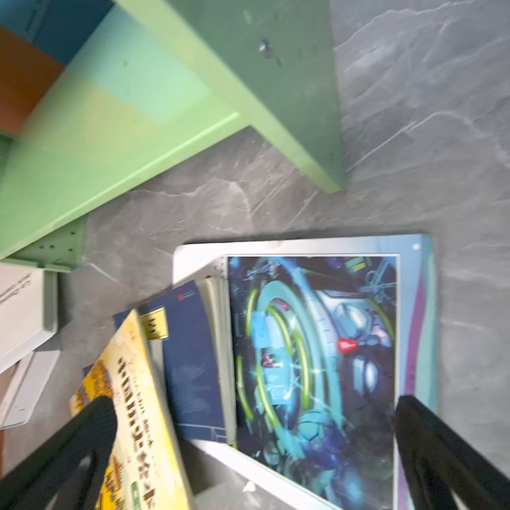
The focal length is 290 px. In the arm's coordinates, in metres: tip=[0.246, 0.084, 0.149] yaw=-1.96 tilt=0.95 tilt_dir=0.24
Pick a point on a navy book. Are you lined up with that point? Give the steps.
Navy book: at (173, 315)
Spot straight below the gripper: (374, 366)
Error right in the image: about -0.186 m
Error up in the image: about 0.035 m
Image right, in the arm's axes = (cos(yaw), sin(yaw)) = (cos(-1.96), sin(-1.96)) = (-0.379, -0.925)
Image up, in the arm's axes = (-sin(yaw), cos(yaw)) = (0.925, -0.379)
Move = error right * image right + error up * image up = -0.186 * (-0.379, -0.925) + 0.035 * (0.925, -0.379) = (0.103, 0.159) m
Target = tip + move = (0.246, 0.084) + (0.103, 0.159) = (0.349, 0.243) m
Distance to move = sqrt(0.103^2 + 0.159^2) = 0.189 m
Lined up (within 0.02 m)? 0.189 >= 0.02, so no
